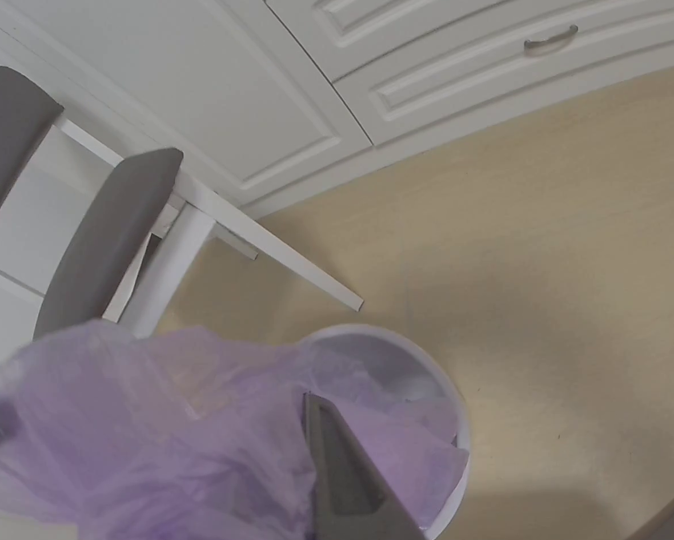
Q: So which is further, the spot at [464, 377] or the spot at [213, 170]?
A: spot at [213, 170]
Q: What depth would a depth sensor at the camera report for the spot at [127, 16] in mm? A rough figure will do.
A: 305
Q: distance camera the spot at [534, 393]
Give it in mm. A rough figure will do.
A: 370
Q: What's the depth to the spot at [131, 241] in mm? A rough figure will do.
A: 229
